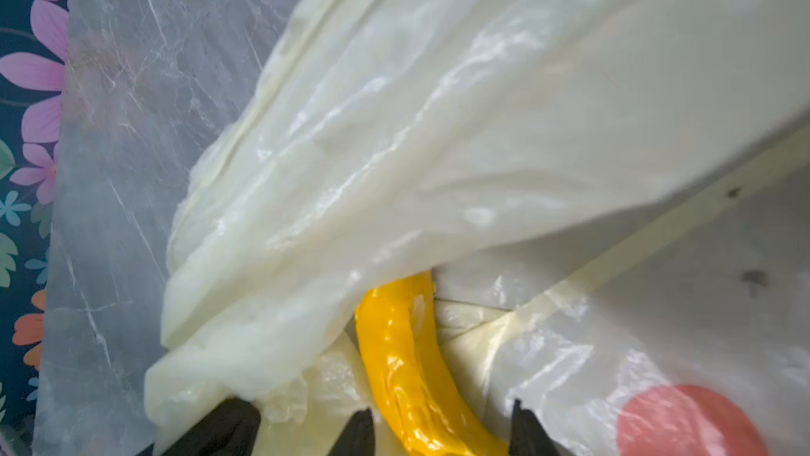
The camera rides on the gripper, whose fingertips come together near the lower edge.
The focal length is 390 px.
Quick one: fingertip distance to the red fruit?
The gap is 9.3 centimeters.

